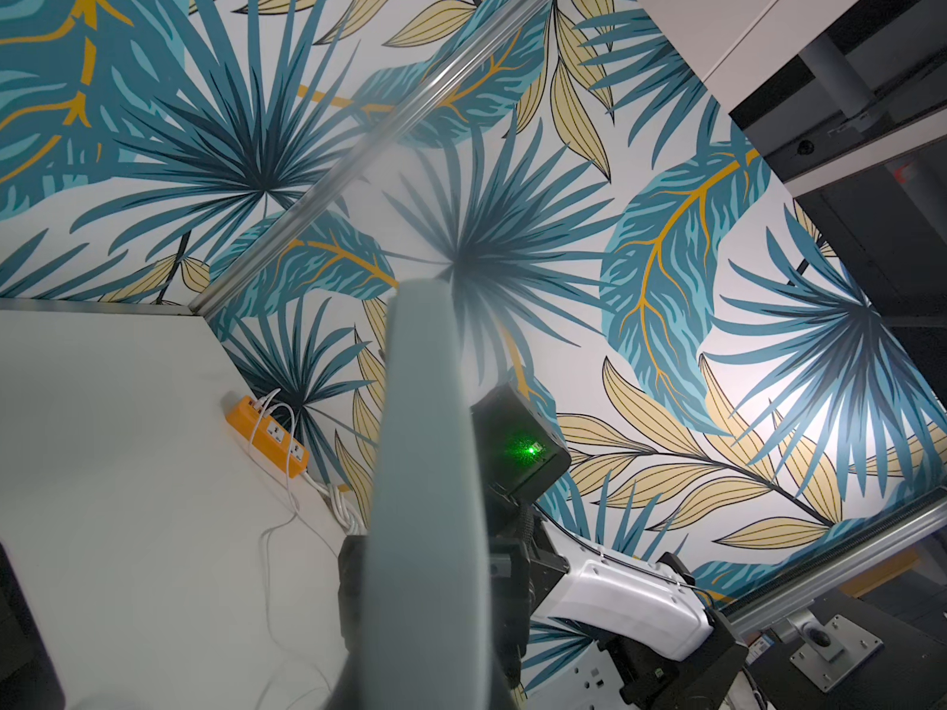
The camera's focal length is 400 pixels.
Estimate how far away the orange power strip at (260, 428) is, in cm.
67.8
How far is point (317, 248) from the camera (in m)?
0.789
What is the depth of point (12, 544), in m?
0.345
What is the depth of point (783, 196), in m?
0.642
